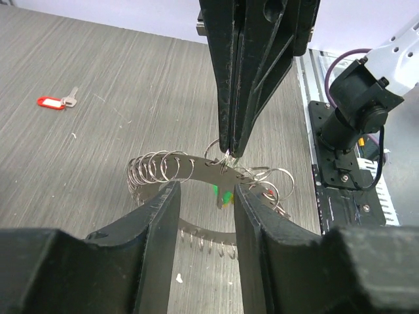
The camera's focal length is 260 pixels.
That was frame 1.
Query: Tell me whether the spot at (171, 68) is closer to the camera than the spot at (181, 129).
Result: no
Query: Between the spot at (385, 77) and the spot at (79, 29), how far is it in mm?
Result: 608 millimeters
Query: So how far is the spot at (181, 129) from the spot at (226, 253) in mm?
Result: 219 millimeters
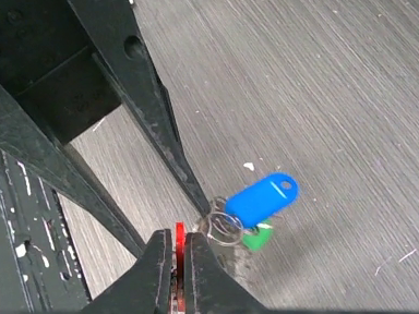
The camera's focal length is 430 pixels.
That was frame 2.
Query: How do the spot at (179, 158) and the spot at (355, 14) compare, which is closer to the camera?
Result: the spot at (179, 158)
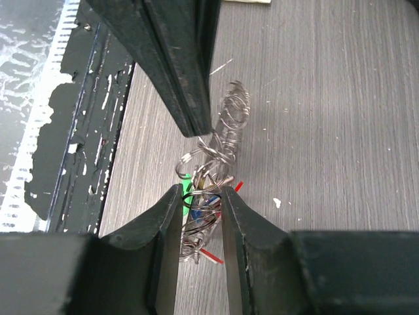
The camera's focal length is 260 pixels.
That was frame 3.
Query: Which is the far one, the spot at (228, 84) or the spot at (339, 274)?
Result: the spot at (228, 84)
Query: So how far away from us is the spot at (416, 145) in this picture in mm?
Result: 268 millimeters
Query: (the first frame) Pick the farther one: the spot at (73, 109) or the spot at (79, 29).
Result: the spot at (79, 29)
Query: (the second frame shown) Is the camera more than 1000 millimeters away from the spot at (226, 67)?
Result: no
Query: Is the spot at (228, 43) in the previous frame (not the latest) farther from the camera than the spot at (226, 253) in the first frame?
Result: yes
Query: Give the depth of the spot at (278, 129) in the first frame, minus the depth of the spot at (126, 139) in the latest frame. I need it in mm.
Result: 166 millimeters
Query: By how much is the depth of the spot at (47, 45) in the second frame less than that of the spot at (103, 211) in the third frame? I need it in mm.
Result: 119 millimeters
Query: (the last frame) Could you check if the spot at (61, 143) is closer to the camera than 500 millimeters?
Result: yes
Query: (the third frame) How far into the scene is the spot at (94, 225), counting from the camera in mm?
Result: 289 millimeters
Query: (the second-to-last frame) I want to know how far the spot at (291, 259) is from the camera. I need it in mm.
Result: 367 millimeters
